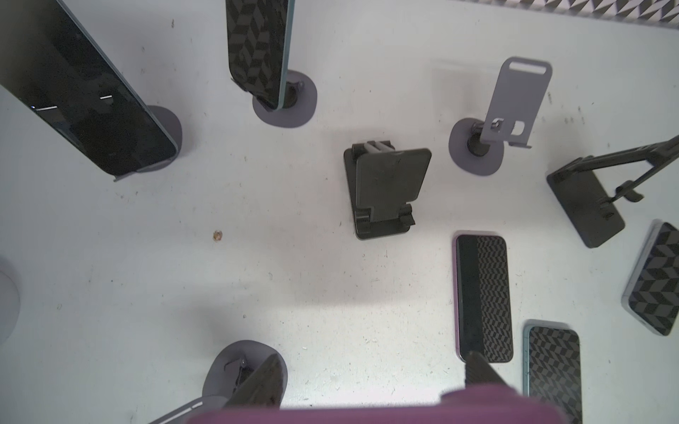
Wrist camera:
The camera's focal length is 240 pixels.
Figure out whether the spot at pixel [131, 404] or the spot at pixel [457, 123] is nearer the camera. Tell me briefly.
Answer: The spot at pixel [131, 404] is closest.
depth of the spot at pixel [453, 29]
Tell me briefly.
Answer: Estimated at 385 millimetres.
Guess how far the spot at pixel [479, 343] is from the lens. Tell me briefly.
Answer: The spot at pixel [479, 343] sits about 291 millimetres away.
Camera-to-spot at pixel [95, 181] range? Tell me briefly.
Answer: Maybe 275 millimetres.
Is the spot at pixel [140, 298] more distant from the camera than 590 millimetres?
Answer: no
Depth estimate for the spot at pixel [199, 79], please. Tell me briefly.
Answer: 315 millimetres from the camera.
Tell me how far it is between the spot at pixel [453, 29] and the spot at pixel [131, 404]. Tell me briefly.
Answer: Best guess: 621 millimetres.
